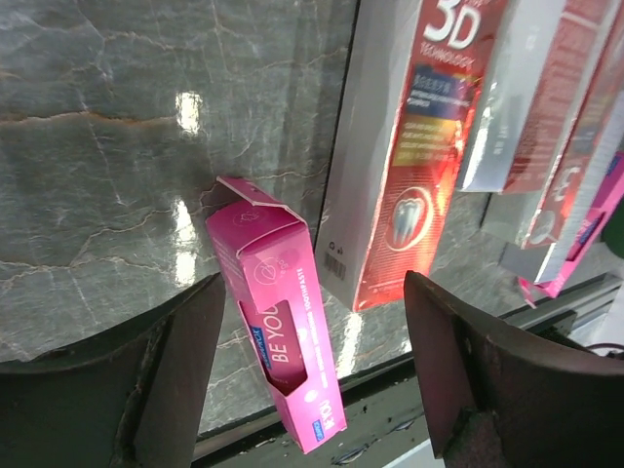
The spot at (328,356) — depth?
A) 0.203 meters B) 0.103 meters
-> A
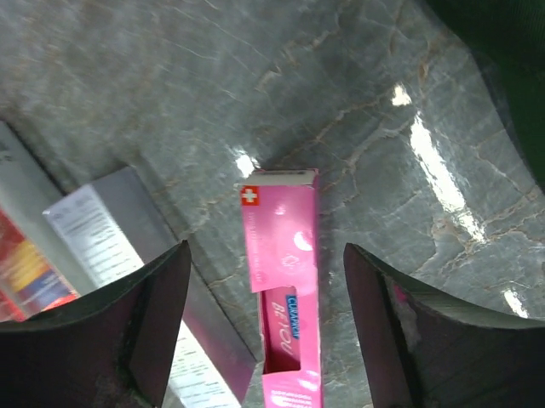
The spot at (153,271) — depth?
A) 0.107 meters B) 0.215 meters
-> A
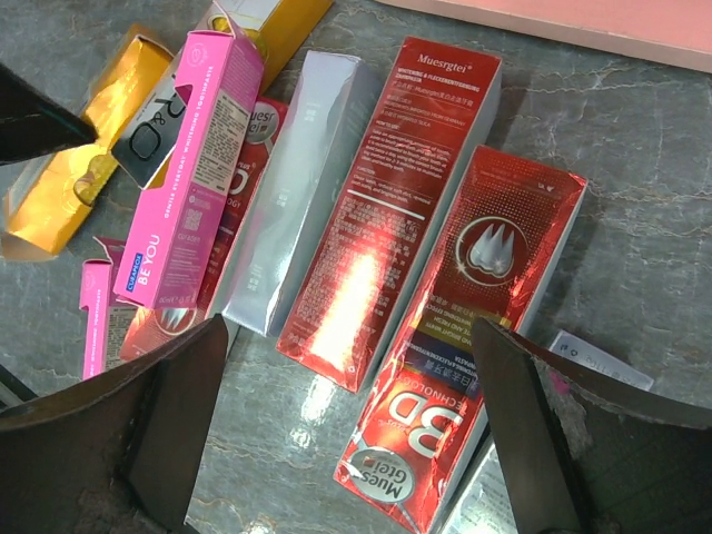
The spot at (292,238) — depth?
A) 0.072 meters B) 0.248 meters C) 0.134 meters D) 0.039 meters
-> B
